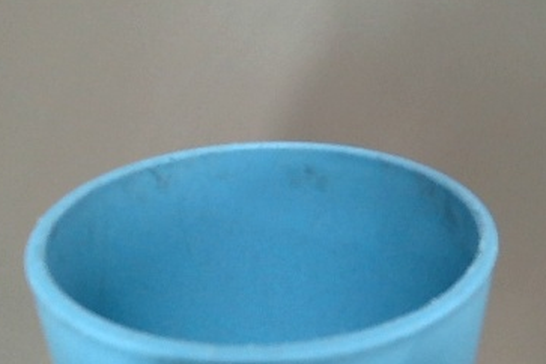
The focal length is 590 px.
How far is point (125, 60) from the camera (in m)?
0.53
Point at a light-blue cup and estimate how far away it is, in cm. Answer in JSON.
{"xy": [260, 310], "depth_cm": 19.9}
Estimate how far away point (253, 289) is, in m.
0.20
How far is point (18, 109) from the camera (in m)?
0.53
